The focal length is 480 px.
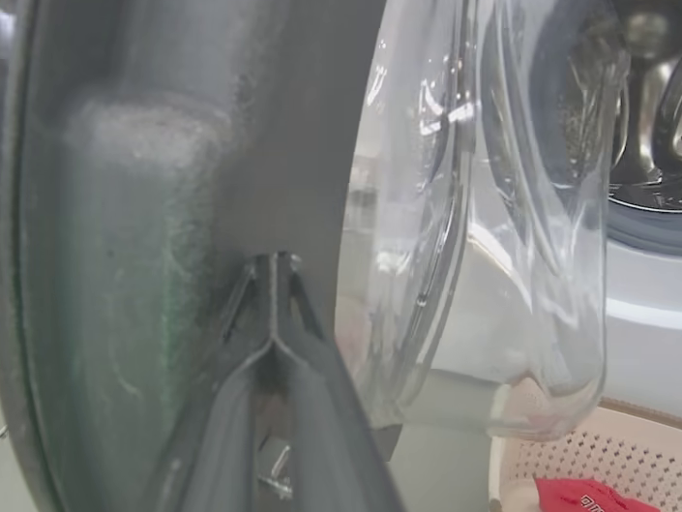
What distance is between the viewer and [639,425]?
1.882 feet

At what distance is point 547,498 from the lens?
57.2 centimetres

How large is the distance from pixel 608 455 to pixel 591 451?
0.061 ft

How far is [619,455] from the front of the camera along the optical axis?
1.964 ft

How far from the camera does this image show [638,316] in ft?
1.865

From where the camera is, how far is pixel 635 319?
0.568 meters

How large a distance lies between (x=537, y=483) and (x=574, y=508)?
43mm

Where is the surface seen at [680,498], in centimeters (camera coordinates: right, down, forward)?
(38.8, 27.9, 58.7)

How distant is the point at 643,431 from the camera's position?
57.5 centimetres

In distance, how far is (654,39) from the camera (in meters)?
0.754

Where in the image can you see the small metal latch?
(272, 471)

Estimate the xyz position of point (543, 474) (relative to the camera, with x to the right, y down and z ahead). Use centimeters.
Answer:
(24.4, 26.8, 61.8)

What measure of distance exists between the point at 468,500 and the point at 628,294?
1.027ft

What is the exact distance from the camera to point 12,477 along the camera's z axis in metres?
0.614
